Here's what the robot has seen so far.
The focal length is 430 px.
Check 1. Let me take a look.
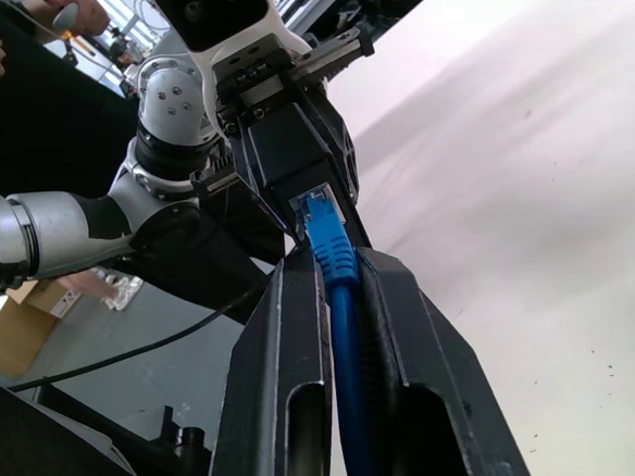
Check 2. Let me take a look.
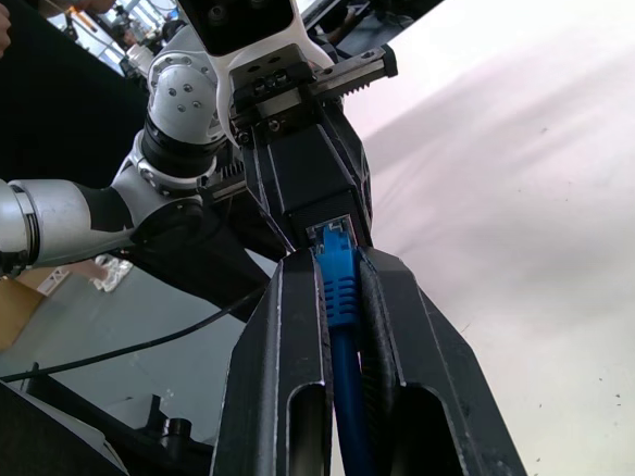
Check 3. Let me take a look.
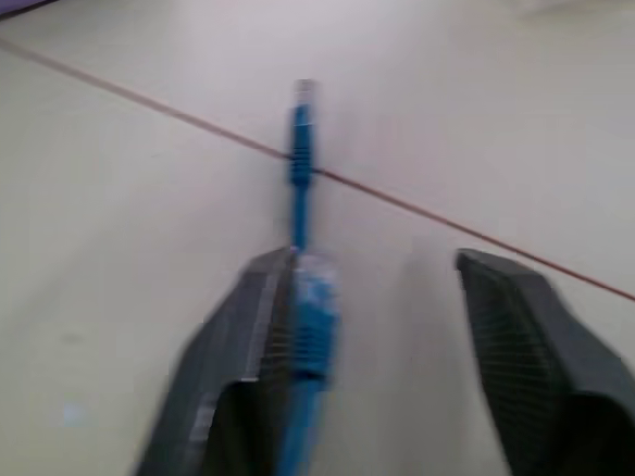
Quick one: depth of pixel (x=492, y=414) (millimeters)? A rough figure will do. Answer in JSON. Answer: {"value_mm": 80}
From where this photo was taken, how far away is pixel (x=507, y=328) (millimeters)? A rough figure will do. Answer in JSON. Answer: {"value_mm": 75}
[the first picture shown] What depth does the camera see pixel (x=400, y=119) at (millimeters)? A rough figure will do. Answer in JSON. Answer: {"value_mm": 427}
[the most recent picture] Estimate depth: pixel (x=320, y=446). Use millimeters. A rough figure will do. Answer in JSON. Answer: {"value_mm": 90}
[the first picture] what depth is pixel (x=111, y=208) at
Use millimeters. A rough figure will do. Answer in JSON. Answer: {"value_mm": 326}
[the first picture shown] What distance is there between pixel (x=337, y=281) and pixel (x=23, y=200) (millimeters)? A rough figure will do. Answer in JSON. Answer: {"value_mm": 297}
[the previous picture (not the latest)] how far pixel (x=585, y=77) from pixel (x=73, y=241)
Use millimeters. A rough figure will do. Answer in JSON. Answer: {"value_mm": 385}
